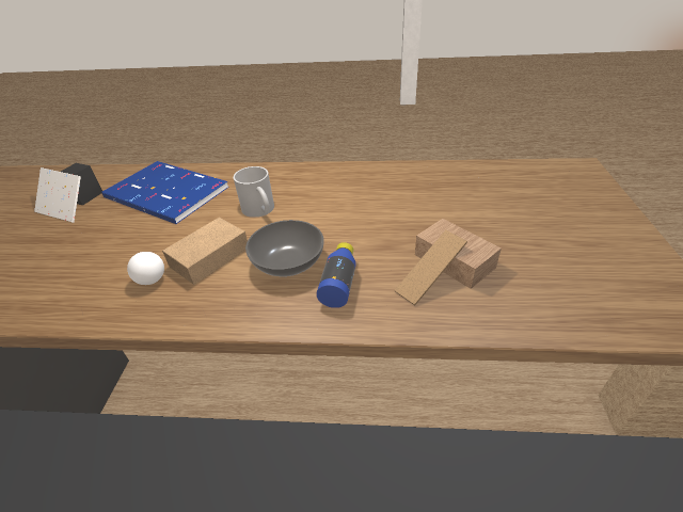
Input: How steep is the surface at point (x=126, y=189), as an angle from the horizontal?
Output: 0°
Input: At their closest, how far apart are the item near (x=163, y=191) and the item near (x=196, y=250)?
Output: 10.7 centimetres
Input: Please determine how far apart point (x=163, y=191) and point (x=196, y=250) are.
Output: 28.6 centimetres
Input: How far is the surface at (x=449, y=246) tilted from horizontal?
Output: 26°
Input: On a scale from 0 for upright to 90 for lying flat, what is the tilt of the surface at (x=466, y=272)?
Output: 0°
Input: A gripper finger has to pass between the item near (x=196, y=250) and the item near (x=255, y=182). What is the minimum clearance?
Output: 6.7 centimetres
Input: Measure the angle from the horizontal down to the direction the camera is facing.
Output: 41°
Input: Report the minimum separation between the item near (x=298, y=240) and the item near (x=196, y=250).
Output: 2.4 centimetres
